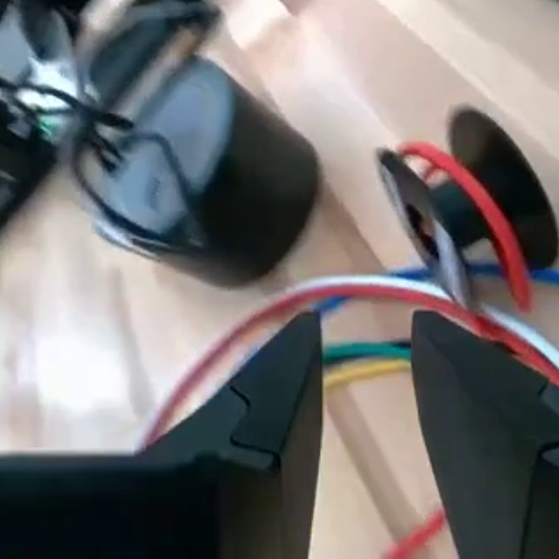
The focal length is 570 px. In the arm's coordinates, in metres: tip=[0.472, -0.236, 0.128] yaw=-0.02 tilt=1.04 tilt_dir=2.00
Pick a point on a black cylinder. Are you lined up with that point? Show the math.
Black cylinder: pixel (213, 176)
Going straight down, the gripper lands at: (552, 442)
Gap right in the picture ≈ -0.102 m
Gap up in the picture ≈ 0.113 m
Picture right, in the arm's axes = (cos(yaw), sin(yaw)) = (cos(-0.02), sin(-0.02)) = (1.000, -0.020)
Picture up, in the arm's axes = (-sin(yaw), cos(yaw)) = (0.020, 1.000)
Move = gap right × picture right + gap up × picture up = -0.102 × (1.000, -0.020) + 0.113 × (0.020, 1.000) = (-0.100, 0.115) m
Goal = tip + move = (0.472, -0.236) + (-0.100, 0.115) = (0.372, -0.121) m
Distance to move = √((-0.100)² + 0.115²) = 0.152 m
Lined up (within 0.02 m)? 0.152 ≥ 0.02, so no
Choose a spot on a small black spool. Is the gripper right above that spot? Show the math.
Small black spool: pixel (495, 194)
Going straight down, the gripper lands at: (552, 442)
Gap right in the picture ≈ 0.006 m, ignoring height (the point only appears left of the landing spot because of the viewpoint)
Gap up in the picture ≈ 0.082 m
Picture right, in the arm's axes = (cos(yaw), sin(yaw)) = (cos(-0.02), sin(-0.02)) = (1.000, -0.020)
Picture up, in the arm's axes = (-sin(yaw), cos(yaw)) = (0.020, 1.000)
Move = gap right × picture right + gap up × picture up = 0.006 × (1.000, -0.020) + 0.082 × (0.020, 1.000) = (0.008, 0.082) m
Goal = tip + move = (0.472, -0.236) + (0.008, 0.082) = (0.480, -0.154) m
Distance to move = √(0.008² + 0.082²) = 0.082 m
Lined up (within 0.02 m)? 0.082 ≥ 0.02, so no
